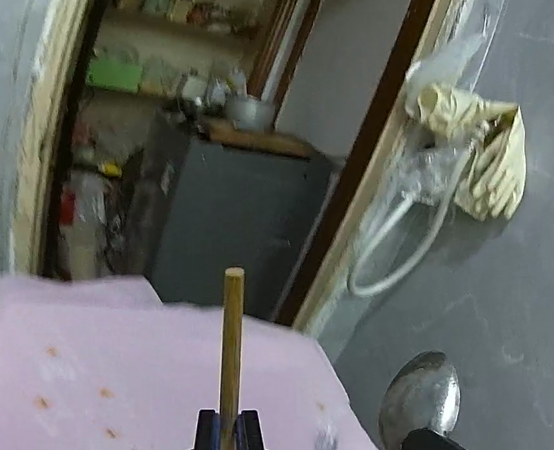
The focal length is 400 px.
In camera coordinates, the spot at pixel (x=417, y=396) has a depth of 0.16m.
Relative to the camera, the spot at pixel (x=550, y=263) sits at a depth of 0.61m.
The spot at pixel (x=88, y=247) sits 1.57m from the camera.
The actual distance between the spot at pixel (x=161, y=64) and the spot at pixel (x=346, y=195) is close to 1.35m.
